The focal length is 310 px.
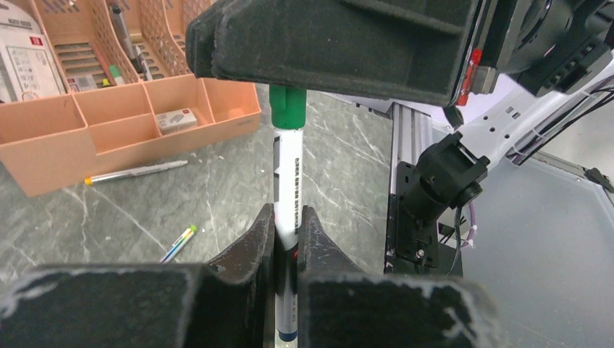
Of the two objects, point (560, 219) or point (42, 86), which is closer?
point (42, 86)

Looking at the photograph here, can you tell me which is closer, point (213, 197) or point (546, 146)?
point (213, 197)

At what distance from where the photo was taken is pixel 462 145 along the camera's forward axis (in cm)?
40.9

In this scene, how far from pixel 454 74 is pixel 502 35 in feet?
0.089

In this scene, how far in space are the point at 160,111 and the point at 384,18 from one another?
44.6cm

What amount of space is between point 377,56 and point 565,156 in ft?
3.255

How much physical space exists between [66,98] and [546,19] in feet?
1.523

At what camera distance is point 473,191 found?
405 mm

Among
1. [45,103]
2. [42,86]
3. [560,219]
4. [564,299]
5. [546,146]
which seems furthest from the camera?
[546,146]

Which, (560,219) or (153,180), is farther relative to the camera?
(560,219)

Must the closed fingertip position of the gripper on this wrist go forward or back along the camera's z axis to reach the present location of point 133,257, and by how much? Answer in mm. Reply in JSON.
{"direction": "forward", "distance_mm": 213}

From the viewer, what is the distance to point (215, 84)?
0.490m

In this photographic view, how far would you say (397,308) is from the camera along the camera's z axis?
32mm

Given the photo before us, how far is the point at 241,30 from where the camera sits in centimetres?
7.0

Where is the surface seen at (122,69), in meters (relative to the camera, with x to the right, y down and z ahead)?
(-0.294, -0.170, 0.494)

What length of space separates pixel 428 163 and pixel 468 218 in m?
0.191

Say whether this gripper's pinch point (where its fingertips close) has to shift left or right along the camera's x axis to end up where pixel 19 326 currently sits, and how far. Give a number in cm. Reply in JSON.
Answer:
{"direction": "left", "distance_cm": 2.2}

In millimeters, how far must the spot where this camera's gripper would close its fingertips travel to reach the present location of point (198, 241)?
285

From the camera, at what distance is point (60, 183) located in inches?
15.14

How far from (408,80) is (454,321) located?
84 mm

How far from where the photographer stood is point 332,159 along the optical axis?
0.551 metres

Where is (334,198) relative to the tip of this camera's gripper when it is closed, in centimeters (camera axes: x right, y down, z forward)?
(5.2, 1.8, 34.9)

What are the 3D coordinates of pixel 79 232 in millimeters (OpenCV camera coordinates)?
(-266, 66, 362)

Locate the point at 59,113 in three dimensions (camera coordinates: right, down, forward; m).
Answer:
(-0.303, -0.077, 0.379)

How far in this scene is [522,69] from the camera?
192 millimetres

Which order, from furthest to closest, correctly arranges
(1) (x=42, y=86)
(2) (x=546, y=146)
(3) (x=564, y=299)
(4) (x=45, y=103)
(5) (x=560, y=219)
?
1. (2) (x=546, y=146)
2. (5) (x=560, y=219)
3. (3) (x=564, y=299)
4. (1) (x=42, y=86)
5. (4) (x=45, y=103)

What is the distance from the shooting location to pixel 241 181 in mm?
469
